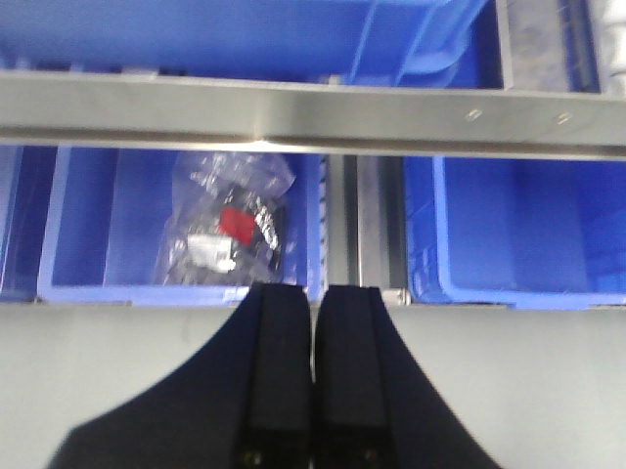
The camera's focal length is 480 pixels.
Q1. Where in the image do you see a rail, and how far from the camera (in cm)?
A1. [293, 108], 29 cm

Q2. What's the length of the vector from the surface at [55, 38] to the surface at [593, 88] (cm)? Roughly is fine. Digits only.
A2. 30

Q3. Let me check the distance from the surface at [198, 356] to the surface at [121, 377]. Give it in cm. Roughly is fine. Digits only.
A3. 93

